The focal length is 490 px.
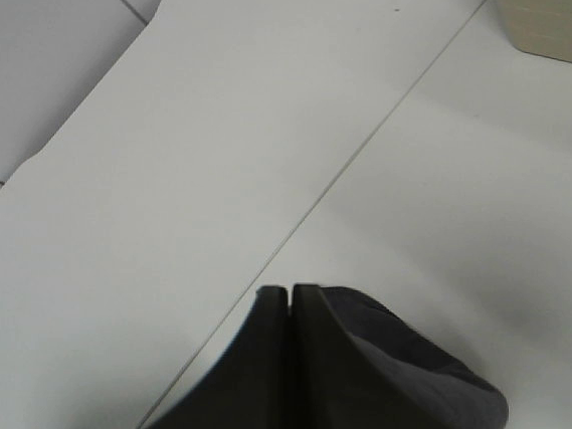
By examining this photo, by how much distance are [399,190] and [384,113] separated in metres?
0.103

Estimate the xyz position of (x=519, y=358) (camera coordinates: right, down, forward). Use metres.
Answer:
(0.179, 0.110, 0.390)

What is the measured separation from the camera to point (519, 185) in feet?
1.456

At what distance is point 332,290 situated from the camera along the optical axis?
49.5cm

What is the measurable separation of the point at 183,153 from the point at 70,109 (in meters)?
0.386

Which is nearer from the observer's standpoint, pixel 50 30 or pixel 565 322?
pixel 565 322

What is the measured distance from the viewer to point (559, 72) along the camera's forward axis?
46.7cm

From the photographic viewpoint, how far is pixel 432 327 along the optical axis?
0.433m

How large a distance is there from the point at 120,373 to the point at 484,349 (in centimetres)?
41.0

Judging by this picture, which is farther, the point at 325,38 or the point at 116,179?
the point at 116,179

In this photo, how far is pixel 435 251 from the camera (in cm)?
45.9

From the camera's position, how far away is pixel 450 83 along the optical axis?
52.4 centimetres

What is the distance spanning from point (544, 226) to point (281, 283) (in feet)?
0.839

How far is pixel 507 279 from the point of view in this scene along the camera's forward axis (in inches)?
16.45

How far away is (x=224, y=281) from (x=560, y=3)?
1.386 feet

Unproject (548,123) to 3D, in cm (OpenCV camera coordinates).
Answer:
(24.0, -8.4, 45.3)

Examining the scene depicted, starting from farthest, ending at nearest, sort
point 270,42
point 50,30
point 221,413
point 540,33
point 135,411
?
point 50,30 > point 270,42 > point 135,411 > point 540,33 > point 221,413

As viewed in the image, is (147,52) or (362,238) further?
(147,52)

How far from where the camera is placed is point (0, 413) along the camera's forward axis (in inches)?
26.70

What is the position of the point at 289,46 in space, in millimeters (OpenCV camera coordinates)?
(4, -235, 686)

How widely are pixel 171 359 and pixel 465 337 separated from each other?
321mm

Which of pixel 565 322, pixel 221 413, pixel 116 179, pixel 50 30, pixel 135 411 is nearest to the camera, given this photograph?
pixel 221 413

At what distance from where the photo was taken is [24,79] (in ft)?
2.895
